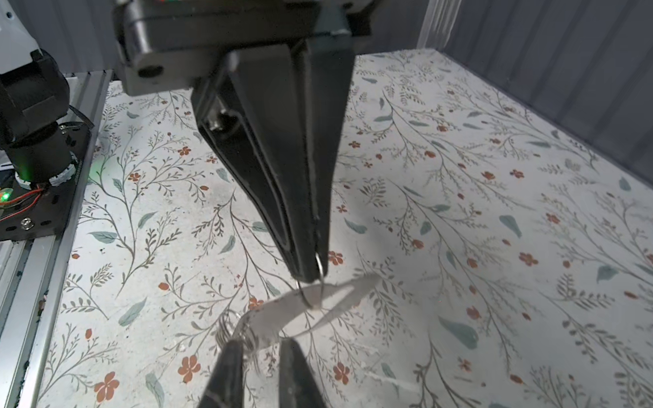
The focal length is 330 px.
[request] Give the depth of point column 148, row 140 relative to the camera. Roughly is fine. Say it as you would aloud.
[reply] Forty-five centimetres.
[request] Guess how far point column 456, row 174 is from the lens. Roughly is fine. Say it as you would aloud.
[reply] Forty-nine centimetres.
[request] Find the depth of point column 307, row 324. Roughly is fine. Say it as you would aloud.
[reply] Thirty-one centimetres.
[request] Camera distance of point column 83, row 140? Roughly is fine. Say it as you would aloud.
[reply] Forty-two centimetres.
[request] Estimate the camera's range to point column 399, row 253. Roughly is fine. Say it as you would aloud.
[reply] Thirty-eight centimetres.
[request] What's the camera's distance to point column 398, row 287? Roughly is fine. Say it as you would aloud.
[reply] Thirty-five centimetres.
